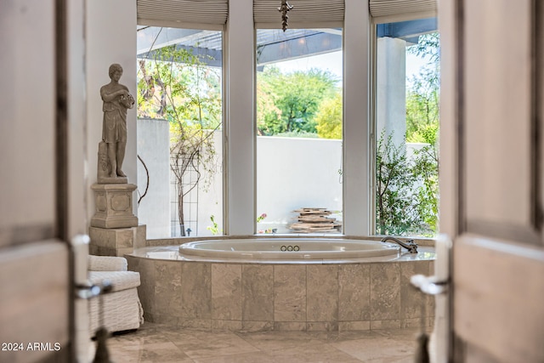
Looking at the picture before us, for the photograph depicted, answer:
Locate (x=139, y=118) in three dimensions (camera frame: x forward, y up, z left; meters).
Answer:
(6.26, 0.64, 1.35)

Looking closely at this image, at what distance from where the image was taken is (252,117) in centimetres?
650

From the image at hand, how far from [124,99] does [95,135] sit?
0.57 metres

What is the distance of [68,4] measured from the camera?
1.12 metres

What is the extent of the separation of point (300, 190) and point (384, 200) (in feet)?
3.00

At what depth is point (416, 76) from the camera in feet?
20.7

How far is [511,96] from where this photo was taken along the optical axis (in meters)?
0.98

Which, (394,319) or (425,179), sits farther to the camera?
(425,179)

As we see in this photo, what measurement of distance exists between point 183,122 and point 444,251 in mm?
5459

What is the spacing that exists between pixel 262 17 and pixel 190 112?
4.19 ft

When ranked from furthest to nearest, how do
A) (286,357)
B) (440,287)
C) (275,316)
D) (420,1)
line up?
(420,1) > (275,316) > (286,357) > (440,287)

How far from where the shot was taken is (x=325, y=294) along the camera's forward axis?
439 cm

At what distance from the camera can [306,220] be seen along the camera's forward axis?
6660 millimetres

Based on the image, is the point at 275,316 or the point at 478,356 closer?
the point at 478,356

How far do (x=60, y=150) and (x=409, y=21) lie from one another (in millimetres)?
5821

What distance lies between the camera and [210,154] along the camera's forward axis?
6516 mm

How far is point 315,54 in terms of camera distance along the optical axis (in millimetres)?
6645

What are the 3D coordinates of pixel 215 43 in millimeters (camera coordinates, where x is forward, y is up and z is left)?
(6598, 1483, 609)

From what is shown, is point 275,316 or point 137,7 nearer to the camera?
point 275,316

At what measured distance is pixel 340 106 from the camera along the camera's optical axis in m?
6.59

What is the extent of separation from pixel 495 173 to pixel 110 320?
144 inches

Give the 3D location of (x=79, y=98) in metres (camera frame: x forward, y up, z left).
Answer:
(1.16, 0.16, 0.36)

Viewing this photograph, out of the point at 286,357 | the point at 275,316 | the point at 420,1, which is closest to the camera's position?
the point at 286,357
